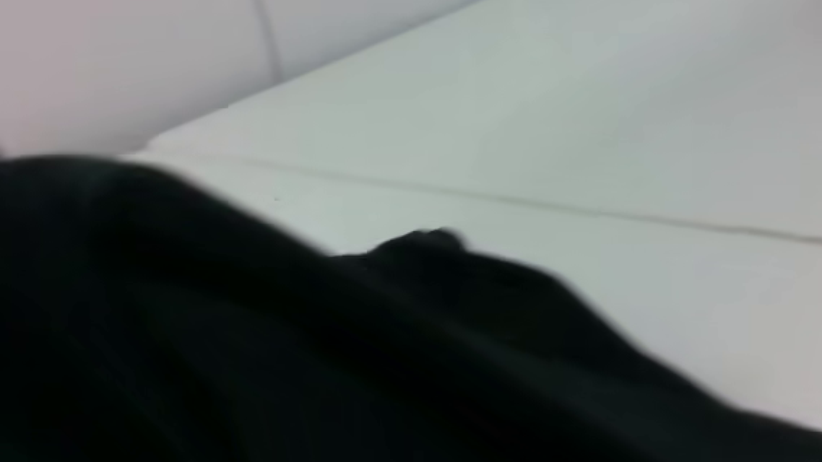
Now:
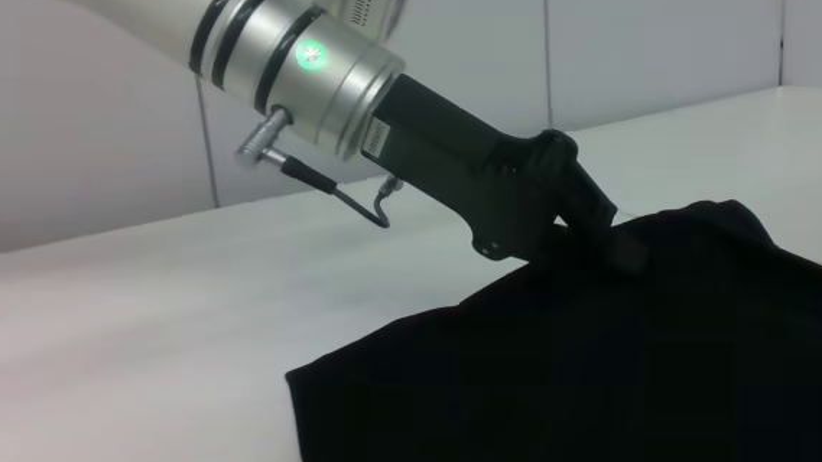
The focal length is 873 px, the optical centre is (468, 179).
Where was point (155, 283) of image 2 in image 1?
out of view
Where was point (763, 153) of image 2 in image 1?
[502, 70]
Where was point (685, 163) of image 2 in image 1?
[422, 96]
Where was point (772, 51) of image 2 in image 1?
out of view
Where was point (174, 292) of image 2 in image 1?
out of view
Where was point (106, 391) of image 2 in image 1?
out of view
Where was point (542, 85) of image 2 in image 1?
[257, 29]
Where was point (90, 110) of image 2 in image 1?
out of view
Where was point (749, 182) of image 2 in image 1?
[487, 109]
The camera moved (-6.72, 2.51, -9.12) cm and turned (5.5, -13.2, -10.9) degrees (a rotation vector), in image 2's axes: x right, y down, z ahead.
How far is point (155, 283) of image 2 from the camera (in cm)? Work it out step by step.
Match in image 1: out of view, so can't triangulate
Depth ≈ 61.0 cm
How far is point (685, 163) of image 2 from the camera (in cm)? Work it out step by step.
Match in image 1: (422, 96)
Lens distortion: small
Without the rotation = (422, 96) rotated by (-5.5, 13.2, 10.9) degrees = (632, 191)
Parallax in x = 632 - 685 = -53 px
Pixels from centre = 632 - 468 = 164 px
Depth = (focal length * move right - pixels from centre * move ahead) / parallax = (873 * (-6.72) - 164 * (-9.12)) / (-53) = (-5866.56 - (-1495.68)) / (-53) = -4370.88 / (-53) = 82.5 cm
